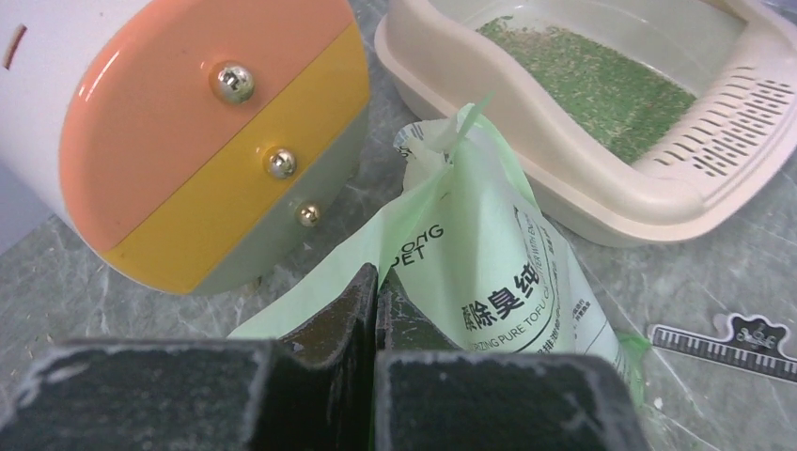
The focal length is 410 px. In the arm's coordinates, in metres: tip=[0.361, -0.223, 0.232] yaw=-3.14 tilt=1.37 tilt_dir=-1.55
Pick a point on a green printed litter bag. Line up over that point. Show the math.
Green printed litter bag: pixel (482, 260)
Going straight down, the gripper lands at: (411, 368)
Offset right in the image ~ 0.037 m
Offset up in the image ~ 0.007 m
Image right, in the arm's axes = (cos(yaw), sin(yaw)) = (cos(-3.14), sin(-3.14)) = (-1.000, -0.002)
Image up, in the arm's axes = (-sin(yaw), cos(yaw)) = (0.002, -1.000)
Move = offset right * image right + offset up * image up = 0.037 * (-1.000, -0.002) + 0.007 * (0.002, -1.000) = (-0.037, -0.007) m
Goal = tip + move = (0.361, -0.223) + (-0.037, -0.007) = (0.324, -0.230) m
Length of the move = sqrt((-0.037)**2 + (-0.007)**2) = 0.038 m
Already lined up (within 0.02 m)? 0.038 >= 0.02, so no
